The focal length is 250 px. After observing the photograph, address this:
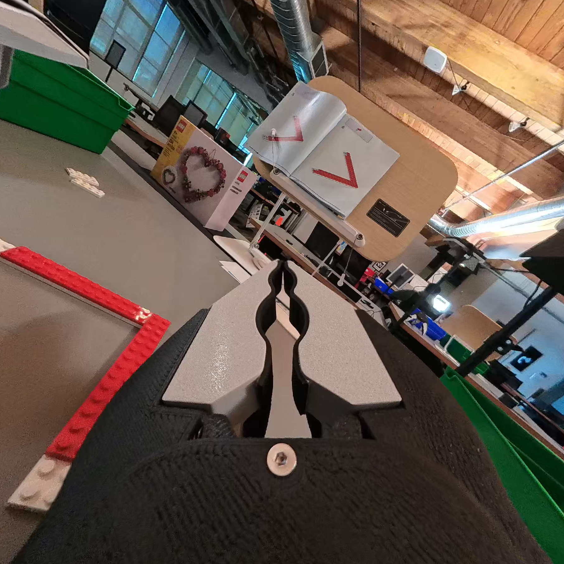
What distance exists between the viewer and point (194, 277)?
1.035ft

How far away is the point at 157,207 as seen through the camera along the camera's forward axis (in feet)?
1.401

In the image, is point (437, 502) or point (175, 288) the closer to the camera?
point (437, 502)

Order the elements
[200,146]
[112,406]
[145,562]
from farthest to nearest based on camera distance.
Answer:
[200,146] → [112,406] → [145,562]

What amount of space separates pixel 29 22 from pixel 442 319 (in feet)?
14.578

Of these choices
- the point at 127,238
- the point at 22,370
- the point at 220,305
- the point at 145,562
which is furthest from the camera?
the point at 127,238

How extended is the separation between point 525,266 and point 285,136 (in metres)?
0.504

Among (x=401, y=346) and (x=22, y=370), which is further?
(x=22, y=370)

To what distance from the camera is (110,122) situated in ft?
1.403

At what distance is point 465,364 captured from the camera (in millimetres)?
536

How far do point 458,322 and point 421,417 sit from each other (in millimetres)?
1921

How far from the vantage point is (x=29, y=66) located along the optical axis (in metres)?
0.312

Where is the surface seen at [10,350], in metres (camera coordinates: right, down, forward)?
(-0.139, 0.035, 0.130)

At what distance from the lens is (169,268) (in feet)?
0.969

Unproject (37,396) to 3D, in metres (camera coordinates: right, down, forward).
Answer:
(-0.117, 0.055, 0.122)

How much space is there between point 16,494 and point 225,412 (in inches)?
3.87

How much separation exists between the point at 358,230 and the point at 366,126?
0.205 meters

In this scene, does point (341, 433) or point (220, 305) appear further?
point (220, 305)

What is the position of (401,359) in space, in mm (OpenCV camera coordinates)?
(36, 23, 75)

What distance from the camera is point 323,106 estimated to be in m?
0.464

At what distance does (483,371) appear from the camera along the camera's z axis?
5.772 feet

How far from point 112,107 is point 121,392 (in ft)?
1.707

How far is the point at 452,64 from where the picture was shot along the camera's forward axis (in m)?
2.769
